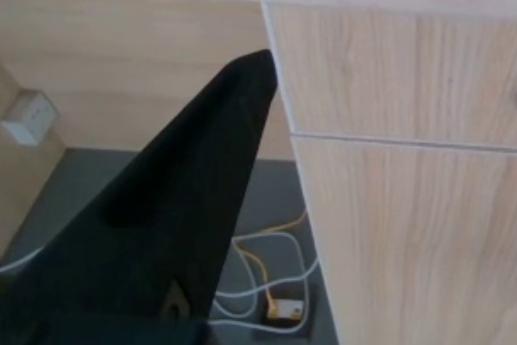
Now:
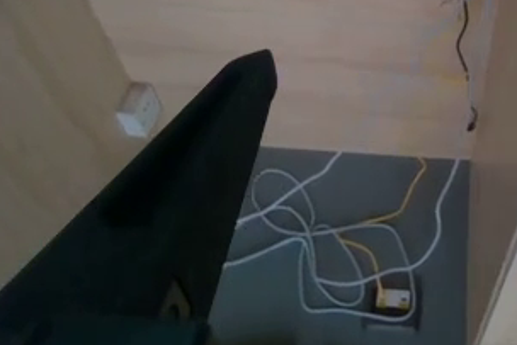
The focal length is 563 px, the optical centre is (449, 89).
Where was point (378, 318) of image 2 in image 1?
[269, 330]
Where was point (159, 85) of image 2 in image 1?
[50, 92]
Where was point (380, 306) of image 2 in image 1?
[271, 317]
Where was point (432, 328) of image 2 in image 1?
[322, 339]
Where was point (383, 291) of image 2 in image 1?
[274, 301]
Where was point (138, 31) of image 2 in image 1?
[14, 37]
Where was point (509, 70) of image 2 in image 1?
hidden
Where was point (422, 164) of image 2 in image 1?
hidden
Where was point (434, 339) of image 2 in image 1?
out of view
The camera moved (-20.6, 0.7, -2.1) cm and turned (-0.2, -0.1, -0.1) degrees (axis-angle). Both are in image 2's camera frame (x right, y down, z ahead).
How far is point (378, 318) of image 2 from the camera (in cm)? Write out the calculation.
In image 1: (269, 330)
Lens distortion: small
With the camera's turn undone = (269, 330) rotated by (0.2, 0.1, 0.1) degrees = (270, 327)
Disparity in x = 270 - 378 = -108 px
Pixels from centre = 270 - 449 = -179 px
Depth = (focal length · move right - pixels from centre · move ahead) / disparity = (563 · (-20.6) - (-179) · (-2.1)) / (-108) = (-11597.8 - 375.9) / (-108) = -11973.7 / (-108) = 110.9 cm
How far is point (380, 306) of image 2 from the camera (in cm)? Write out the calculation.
In image 1: (271, 317)
Lens distortion: small
With the camera's turn undone = (271, 317) rotated by (0.2, 0.1, 0.1) degrees = (272, 314)
Disparity in x = 272 - 380 = -108 px
Pixels from centre = 272 - 449 = -177 px
Depth = (focal length · move right - pixels from centre · move ahead) / disparity = (563 · (-20.6) - (-177) · (-2.1)) / (-108) = (-11597.8 - 371.7) / (-108) = -11969.5 / (-108) = 110.8 cm
